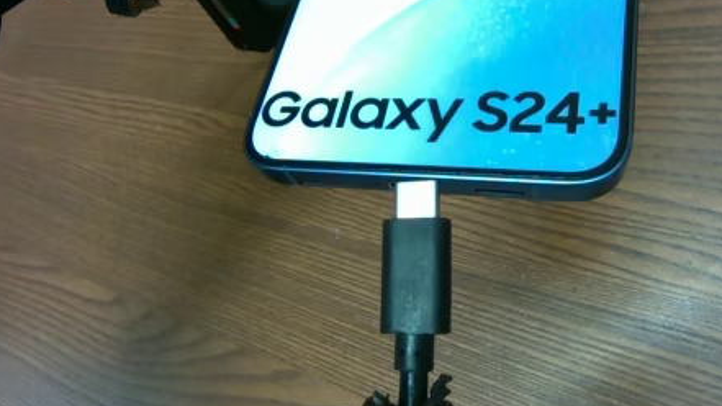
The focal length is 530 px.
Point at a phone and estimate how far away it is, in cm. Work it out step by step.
Position in the image: (451, 79)
Opposite edges: (276, 56), (634, 71)
Size in pixels = sqrt((634 - 276)**2 + (71 - 56)**2) = 358 px
True size ~ 7.3 cm
Depth = focal length * true size / size in pixels = 530 * 7.3 / 358 = 10.8 cm
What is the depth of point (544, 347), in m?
0.286
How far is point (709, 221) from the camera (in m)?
0.270
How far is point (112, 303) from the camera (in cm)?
42.1
